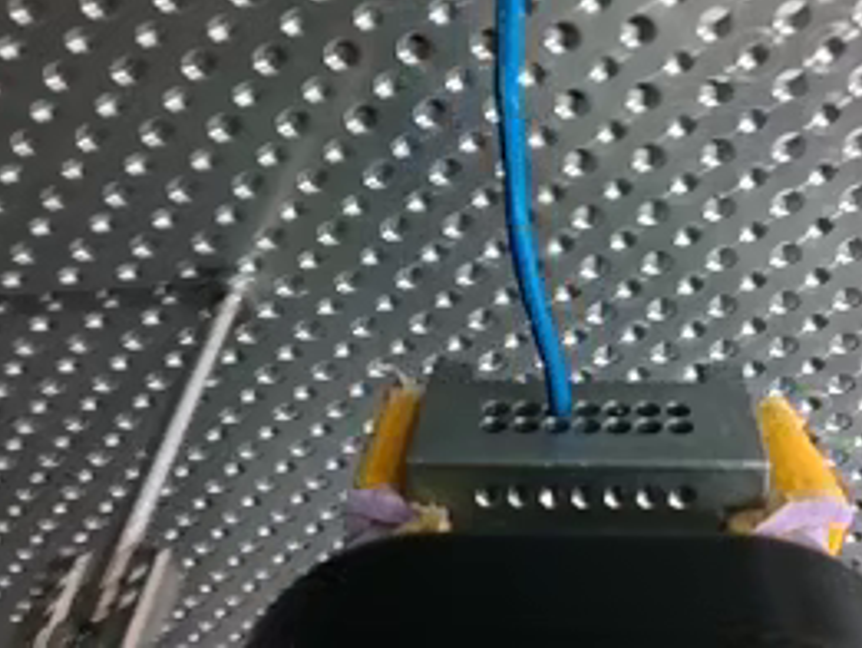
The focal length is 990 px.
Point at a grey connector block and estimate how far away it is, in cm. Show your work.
Pixel: (652, 464)
Edge pixels: (411, 445), (764, 453)
Span in the image = sqrt((764 - 411)^2 + (453 - 445)^2) = 353 px
True span ≈ 4.0 cm
Distance from the camera = focal length * true span / span in the image = 990 * 4.0 / 353 = 11.2 cm
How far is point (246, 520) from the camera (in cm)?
41.1
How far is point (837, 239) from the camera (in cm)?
30.6
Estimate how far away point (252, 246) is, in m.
0.32
